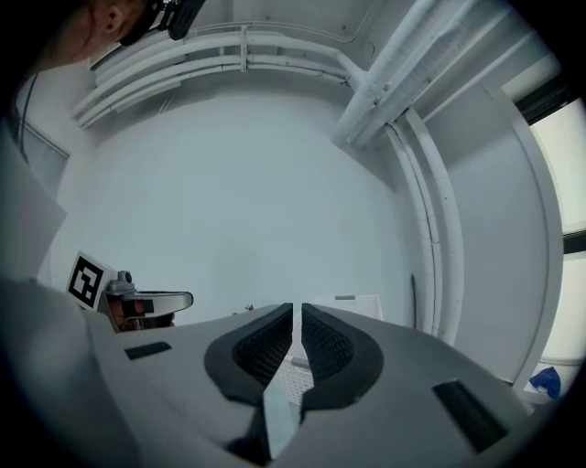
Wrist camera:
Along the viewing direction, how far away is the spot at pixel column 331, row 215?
92.0 centimetres
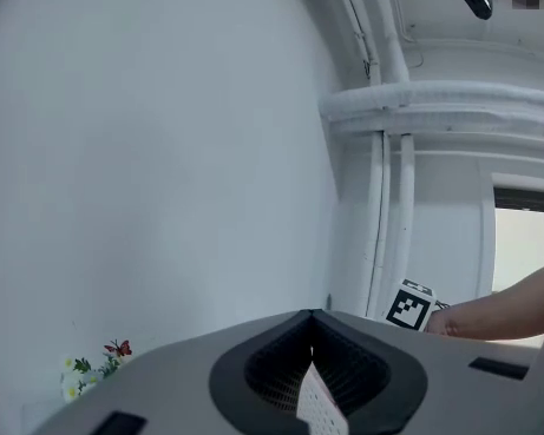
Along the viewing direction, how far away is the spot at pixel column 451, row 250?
76.7 centimetres
